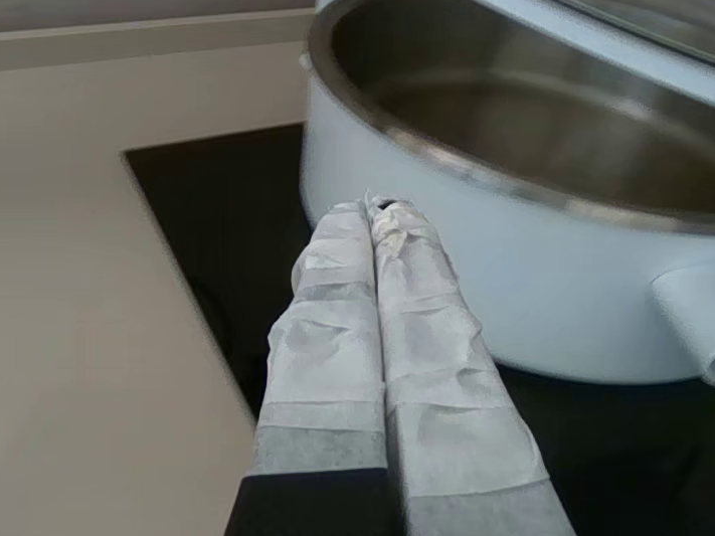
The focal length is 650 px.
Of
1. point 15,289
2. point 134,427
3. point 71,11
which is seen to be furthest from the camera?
point 71,11

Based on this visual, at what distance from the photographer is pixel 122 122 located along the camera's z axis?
0.496m

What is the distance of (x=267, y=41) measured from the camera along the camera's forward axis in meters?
0.651

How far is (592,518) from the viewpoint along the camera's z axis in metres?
0.277

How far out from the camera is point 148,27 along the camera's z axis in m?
0.588

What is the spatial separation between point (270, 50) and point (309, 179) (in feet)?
0.972

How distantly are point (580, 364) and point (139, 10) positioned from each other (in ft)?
1.745

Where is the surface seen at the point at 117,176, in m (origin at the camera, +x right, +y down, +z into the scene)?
(-0.167, -0.063, 0.436)

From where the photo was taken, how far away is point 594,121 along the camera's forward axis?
52.3 centimetres

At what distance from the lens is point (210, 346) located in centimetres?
32.7

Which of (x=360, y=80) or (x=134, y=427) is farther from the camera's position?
(x=360, y=80)

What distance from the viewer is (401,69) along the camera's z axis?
0.500 meters

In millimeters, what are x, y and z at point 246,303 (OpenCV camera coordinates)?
(-61, 19, 353)

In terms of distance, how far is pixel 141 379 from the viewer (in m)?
0.305

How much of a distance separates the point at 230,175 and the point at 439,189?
0.670 ft

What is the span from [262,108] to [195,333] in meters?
0.268

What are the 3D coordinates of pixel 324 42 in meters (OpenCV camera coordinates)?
(-0.020, -0.133, 0.378)

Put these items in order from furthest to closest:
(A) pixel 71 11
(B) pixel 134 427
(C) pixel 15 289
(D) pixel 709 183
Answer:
1. (A) pixel 71 11
2. (D) pixel 709 183
3. (C) pixel 15 289
4. (B) pixel 134 427

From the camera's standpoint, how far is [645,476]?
0.976 ft

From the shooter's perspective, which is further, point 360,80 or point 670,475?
point 360,80

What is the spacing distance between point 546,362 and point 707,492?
8.7cm

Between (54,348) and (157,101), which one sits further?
(157,101)

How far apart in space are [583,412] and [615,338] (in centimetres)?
4.1
